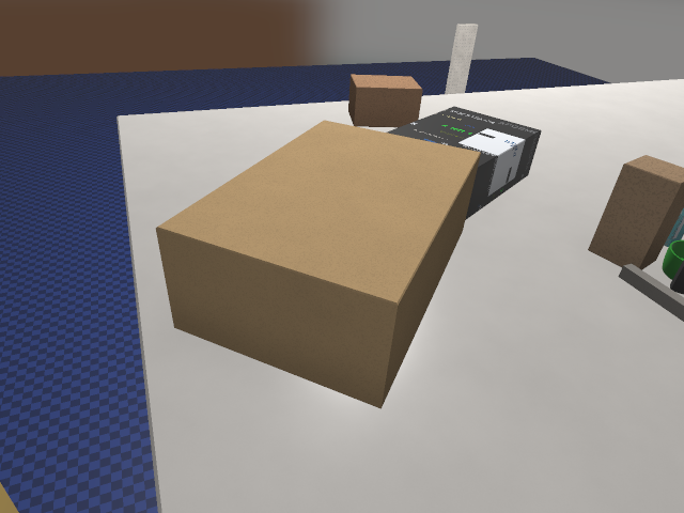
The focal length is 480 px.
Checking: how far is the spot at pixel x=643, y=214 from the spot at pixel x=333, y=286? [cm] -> about 29.8 centimetres
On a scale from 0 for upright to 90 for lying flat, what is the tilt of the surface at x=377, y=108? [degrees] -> about 0 deg
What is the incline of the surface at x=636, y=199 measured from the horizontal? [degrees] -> about 90 deg
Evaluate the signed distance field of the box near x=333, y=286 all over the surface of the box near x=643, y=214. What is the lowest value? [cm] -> about 11.5 centimetres
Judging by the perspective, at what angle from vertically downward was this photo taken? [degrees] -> about 56 deg
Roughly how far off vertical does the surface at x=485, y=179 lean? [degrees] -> about 0 deg
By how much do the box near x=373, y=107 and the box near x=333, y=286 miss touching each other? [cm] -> about 22.4 centimetres
